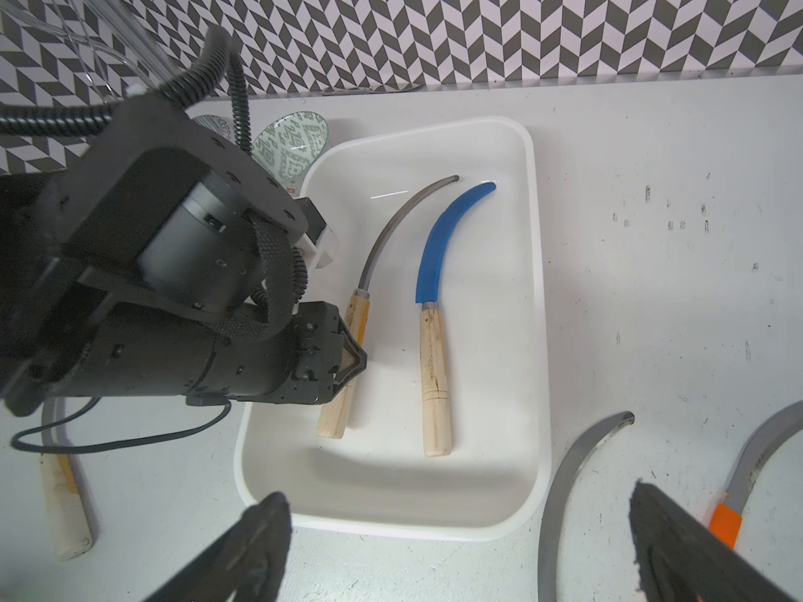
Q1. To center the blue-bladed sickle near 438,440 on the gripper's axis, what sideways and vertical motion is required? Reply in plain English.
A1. The alignment correction needed for the blue-bladed sickle near 438,440 in the gripper's frame is 0.001 m to the right and 0.134 m down.

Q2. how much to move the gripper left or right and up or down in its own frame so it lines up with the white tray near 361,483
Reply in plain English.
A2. To line the gripper up with the white tray near 361,483 in its own frame, it should move 0.066 m to the left and 0.169 m down.

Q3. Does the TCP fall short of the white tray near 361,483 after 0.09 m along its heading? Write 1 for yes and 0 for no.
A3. 1

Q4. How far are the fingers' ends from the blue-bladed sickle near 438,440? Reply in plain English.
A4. The Euclidean distance from the gripper fingertips to the blue-bladed sickle near 438,440 is 0.202 m.

